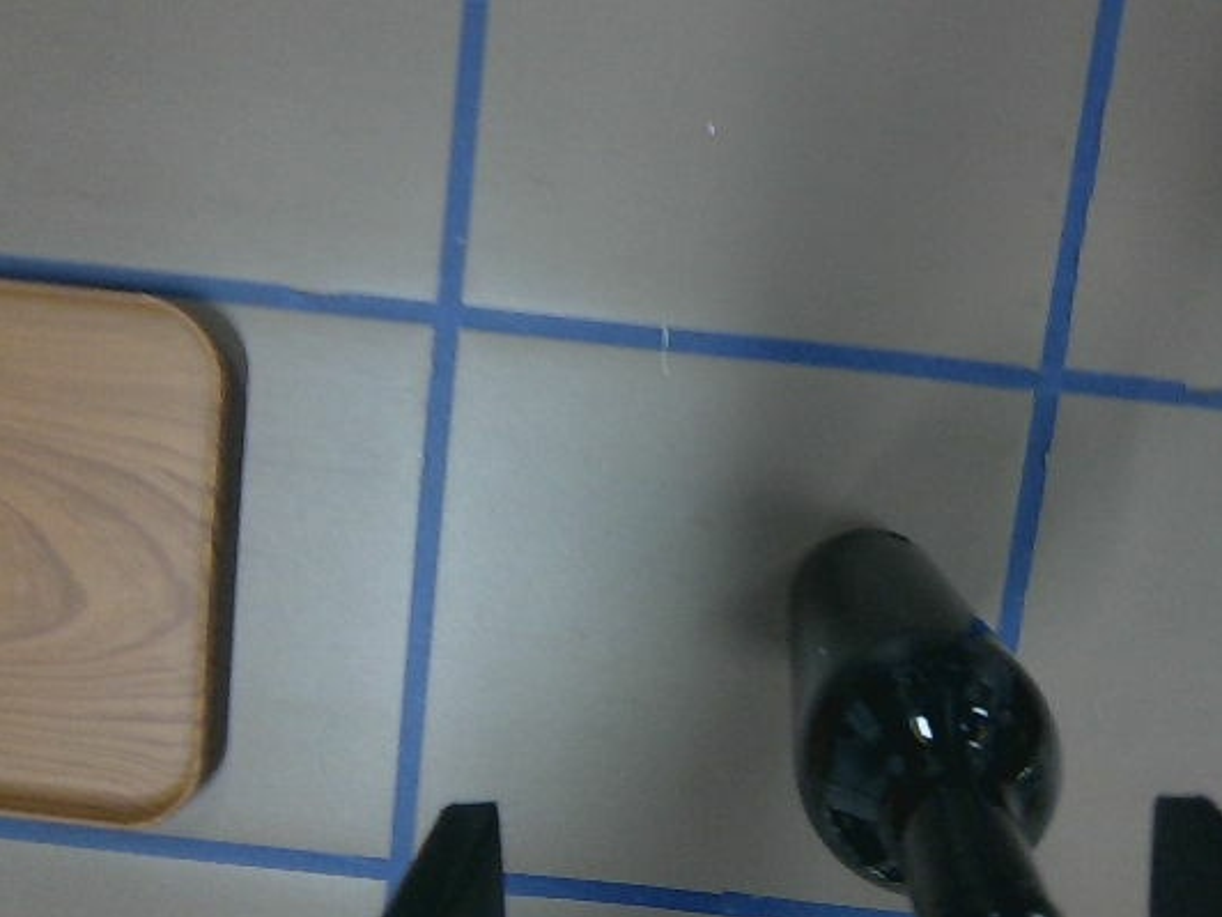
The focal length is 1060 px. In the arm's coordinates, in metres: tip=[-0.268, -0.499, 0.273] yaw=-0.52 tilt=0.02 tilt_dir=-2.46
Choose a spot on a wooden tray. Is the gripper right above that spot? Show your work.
Wooden tray: at (115, 391)
Where the gripper would land: (772, 498)
Gap right in the image ≈ -0.265 m
Gap up in the image ≈ 0.046 m
Image right, in the arm's axes = (cos(yaw), sin(yaw)) = (cos(-0.52), sin(-0.52)) = (0.868, -0.497)
Image up, in the arm's axes = (-sin(yaw), cos(yaw)) = (0.497, 0.868)
Move = gap right × image right + gap up × image up = -0.265 × (0.868, -0.497) + 0.046 × (0.497, 0.868) = (-0.207, 0.172) m
New position = tip + move = (-0.268, -0.499) + (-0.207, 0.172) = (-0.475, -0.327) m
Distance to move = √((-0.207)² + 0.172²) = 0.269 m
Lined up (within 0.02 m)? 0.269 ≥ 0.02, so no
